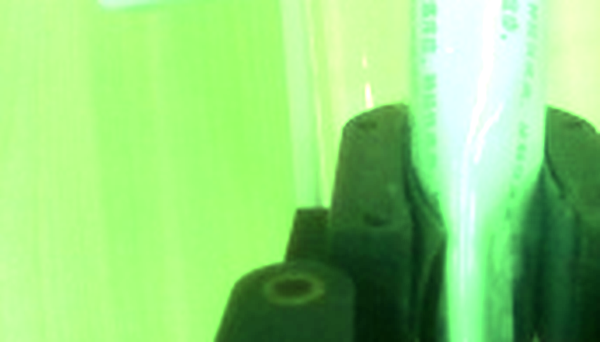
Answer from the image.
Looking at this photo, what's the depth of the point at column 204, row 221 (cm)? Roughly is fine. 23 centimetres
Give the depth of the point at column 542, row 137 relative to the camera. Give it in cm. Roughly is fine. 8 centimetres
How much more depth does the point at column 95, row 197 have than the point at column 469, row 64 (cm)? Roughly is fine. 15 centimetres
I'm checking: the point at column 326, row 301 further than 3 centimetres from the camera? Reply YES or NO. YES
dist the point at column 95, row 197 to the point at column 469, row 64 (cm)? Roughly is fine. 17 centimetres
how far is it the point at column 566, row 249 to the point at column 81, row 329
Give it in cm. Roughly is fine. 18 centimetres
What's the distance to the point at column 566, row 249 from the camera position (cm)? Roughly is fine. 7 centimetres
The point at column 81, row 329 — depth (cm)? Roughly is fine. 23 centimetres
